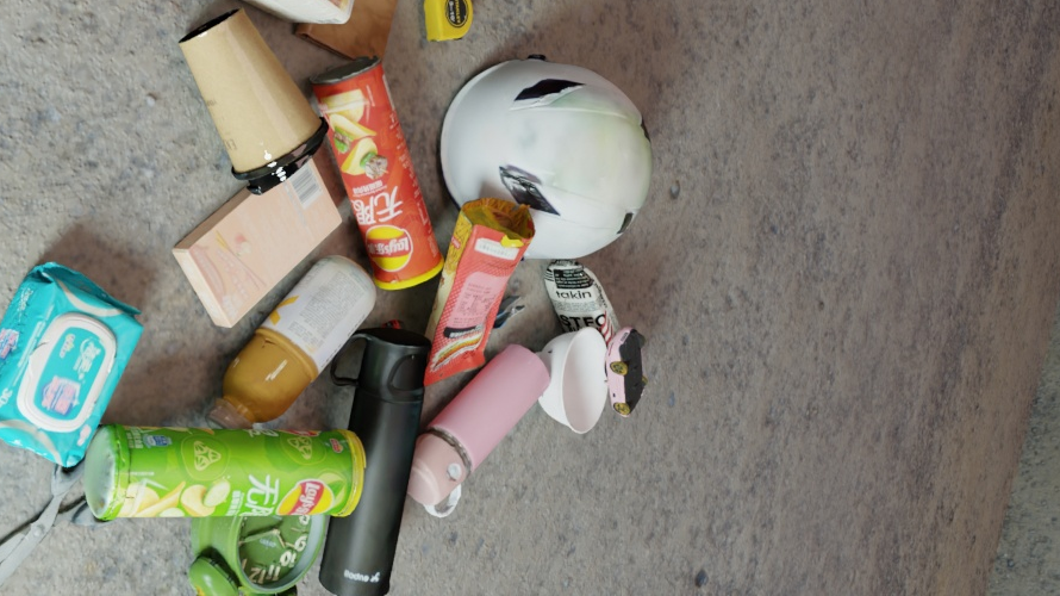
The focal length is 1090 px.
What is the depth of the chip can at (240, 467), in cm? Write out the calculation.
Edge pixels: (83, 473), (365, 473)
Real size parallel to the image plane ≈ 22.5 cm
Size in pixels = 365 − 83 = 282 px
Depth = focal length × real size ÷ size in pixels = 1090 × 22.5 ÷ 282 = 87.0 cm
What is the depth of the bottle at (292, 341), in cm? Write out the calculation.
Edge pixels: (357, 263), (221, 426)
Real size parallel to the image plane ≈ 18.7 cm
Size in pixels = √((357 − 221)² + (426 − 263)²) = 212 px
Depth = focal length × real size ÷ size in pixels = 1090 × 18.7 ÷ 212 = 96.1 cm
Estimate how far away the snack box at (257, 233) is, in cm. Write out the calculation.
Edge pixels: (194, 292), (326, 181)
Real size parallel to the image plane ≈ 15.2 cm
Size in pixels = √((326 − 194)² + (292 − 181)²) = 172 px
Depth = focal length × real size ÷ size in pixels = 1090 × 15.2 ÷ 172 = 96.3 cm
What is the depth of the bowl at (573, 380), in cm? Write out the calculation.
Edge pixels: (583, 327), (583, 433)
Real size parallel to the image plane ≈ 12.1 cm
Size in pixels = 433 − 327 = 106 px
Depth = focal length × real size ÷ size in pixels = 1090 × 12.1 ÷ 106 = 124.4 cm
